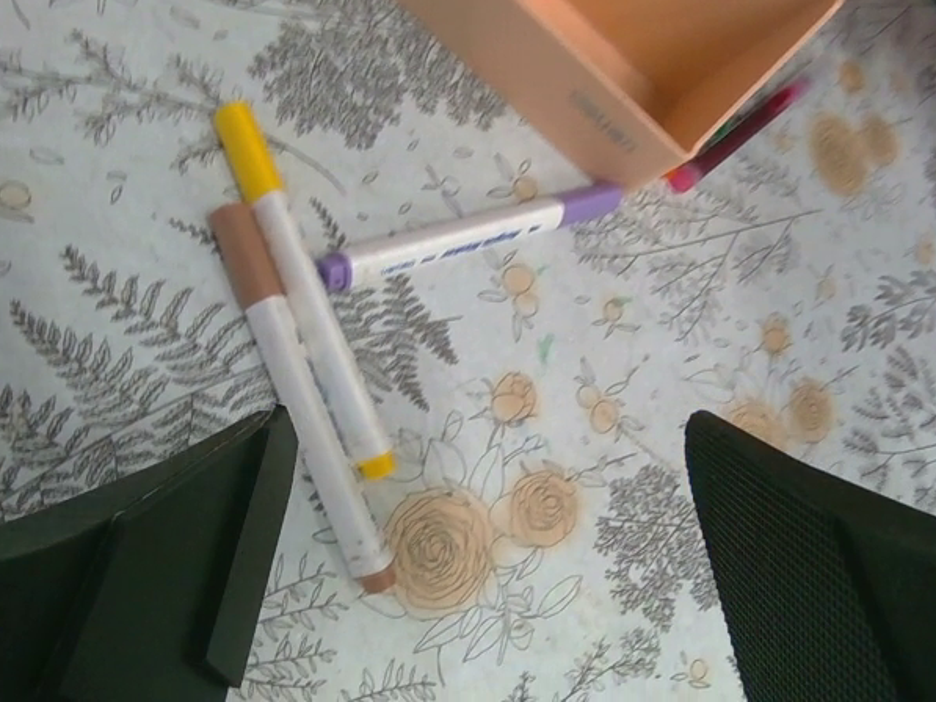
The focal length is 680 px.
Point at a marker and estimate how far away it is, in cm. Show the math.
Location: (361, 428)
Edge pixels: (226, 106), (380, 476)
Span in pixels = sqrt((380 - 226)^2 + (476 - 106)^2) = 401 px
True span ≈ 12.2 cm
Distance = focal length * true span / span in pixels = 680 * 12.2 / 401 = 20.7 cm
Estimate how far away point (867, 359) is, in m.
0.331
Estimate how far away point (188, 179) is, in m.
0.203
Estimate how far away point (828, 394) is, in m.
0.313
